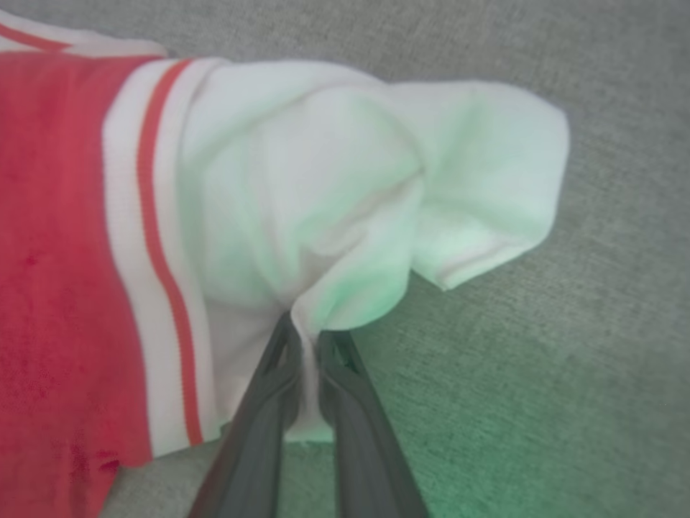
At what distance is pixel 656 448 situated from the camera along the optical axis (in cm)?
9.8

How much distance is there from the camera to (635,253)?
0.341 feet

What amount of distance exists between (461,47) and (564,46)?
3.1 centimetres

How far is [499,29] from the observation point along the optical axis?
4.42 inches

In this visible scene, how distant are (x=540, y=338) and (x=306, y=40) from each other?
109 millimetres

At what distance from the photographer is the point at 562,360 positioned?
0.10m

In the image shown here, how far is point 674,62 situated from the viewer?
114 mm

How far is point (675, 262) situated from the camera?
104mm

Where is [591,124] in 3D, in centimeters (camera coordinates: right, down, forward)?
(7.0, -3.8, 10.9)

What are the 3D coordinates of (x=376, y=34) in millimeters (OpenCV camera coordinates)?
(10, -69, 110)

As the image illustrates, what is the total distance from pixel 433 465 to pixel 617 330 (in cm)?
6.0

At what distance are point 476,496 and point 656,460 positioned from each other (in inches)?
1.87

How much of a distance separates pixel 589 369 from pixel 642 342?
0.64 inches

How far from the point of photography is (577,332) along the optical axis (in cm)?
10.1

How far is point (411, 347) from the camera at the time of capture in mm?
97

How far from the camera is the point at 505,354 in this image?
0.10m

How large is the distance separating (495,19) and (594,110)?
0.04 m

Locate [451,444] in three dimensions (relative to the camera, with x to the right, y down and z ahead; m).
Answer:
(0.028, 0.049, 0.098)
